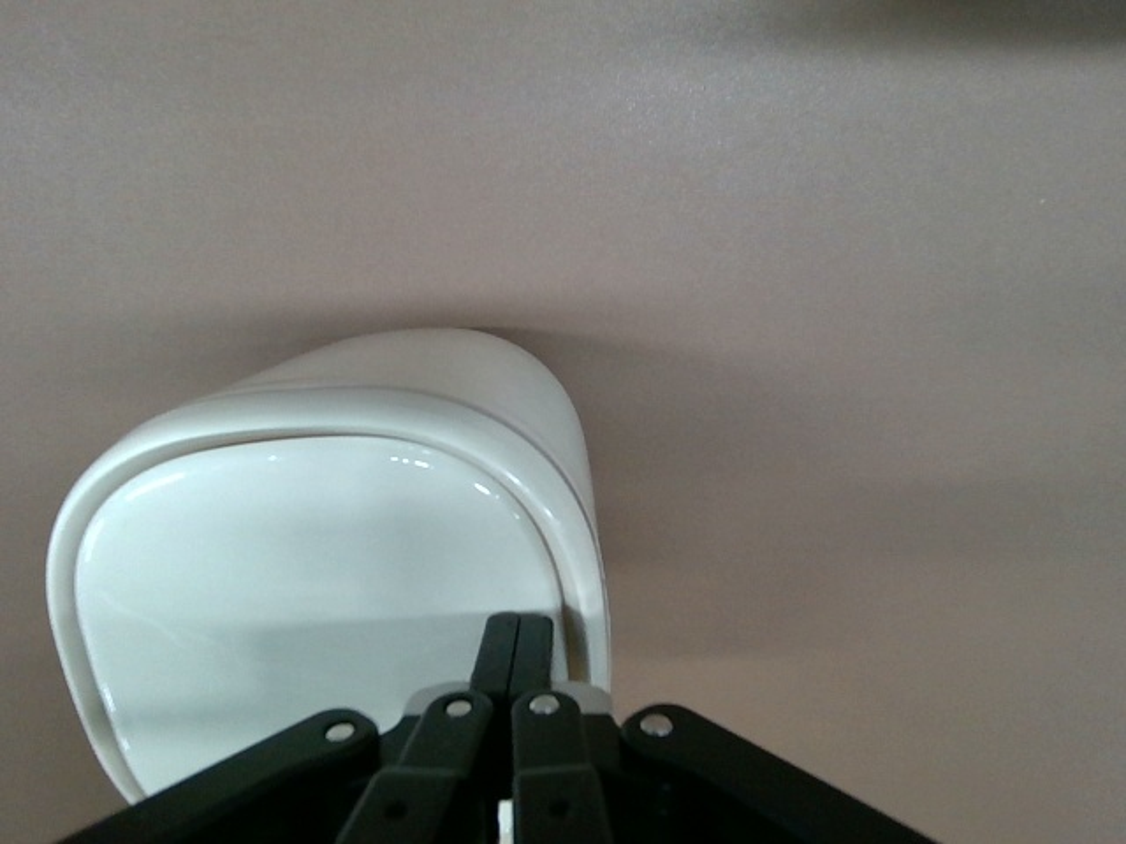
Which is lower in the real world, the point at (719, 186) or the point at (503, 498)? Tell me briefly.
The point at (719, 186) is lower.
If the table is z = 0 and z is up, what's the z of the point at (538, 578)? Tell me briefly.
Its height is 12.7 centimetres.
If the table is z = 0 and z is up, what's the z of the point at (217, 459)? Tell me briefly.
It's 12.8 centimetres up.
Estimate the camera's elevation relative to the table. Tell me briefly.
The camera is at 25.2 centimetres.
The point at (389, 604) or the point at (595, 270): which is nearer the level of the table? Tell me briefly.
It's the point at (595, 270).
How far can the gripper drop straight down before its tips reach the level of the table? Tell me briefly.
The tips are 12.0 centimetres up.
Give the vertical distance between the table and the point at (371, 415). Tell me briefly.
Its height is 12.6 centimetres.
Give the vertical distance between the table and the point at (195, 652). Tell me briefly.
Its height is 12.3 centimetres.
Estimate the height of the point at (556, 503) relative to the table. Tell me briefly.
Its height is 12.2 centimetres.
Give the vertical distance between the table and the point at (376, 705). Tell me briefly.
It's 12.3 centimetres up.
